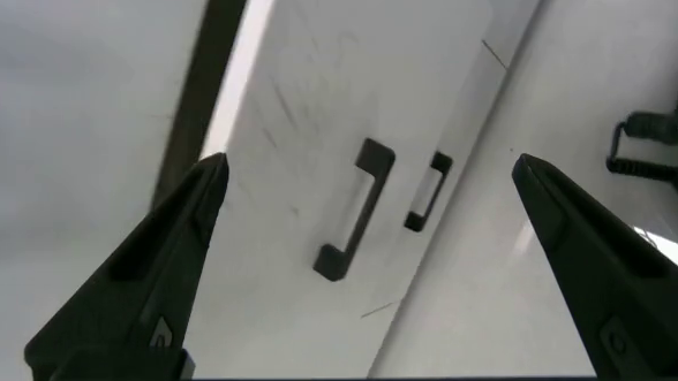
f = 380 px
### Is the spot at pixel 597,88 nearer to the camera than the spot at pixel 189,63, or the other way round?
the spot at pixel 189,63

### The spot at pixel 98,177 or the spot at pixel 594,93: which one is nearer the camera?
the spot at pixel 98,177

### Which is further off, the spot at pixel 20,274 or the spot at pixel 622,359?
the spot at pixel 20,274

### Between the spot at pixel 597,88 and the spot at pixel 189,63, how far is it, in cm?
67.0 centimeters

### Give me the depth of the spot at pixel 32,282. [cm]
16.7 centimeters

